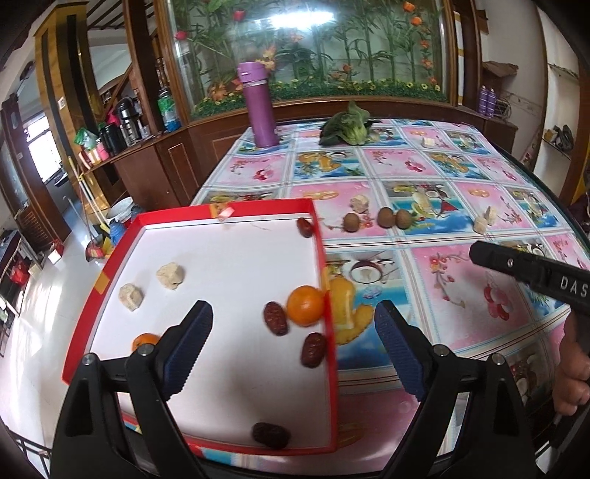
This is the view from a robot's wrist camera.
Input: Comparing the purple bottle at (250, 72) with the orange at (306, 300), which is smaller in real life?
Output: orange
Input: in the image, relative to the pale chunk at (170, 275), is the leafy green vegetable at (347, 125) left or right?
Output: right
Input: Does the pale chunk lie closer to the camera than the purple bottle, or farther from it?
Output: closer
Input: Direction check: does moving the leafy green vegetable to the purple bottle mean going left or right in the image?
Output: left
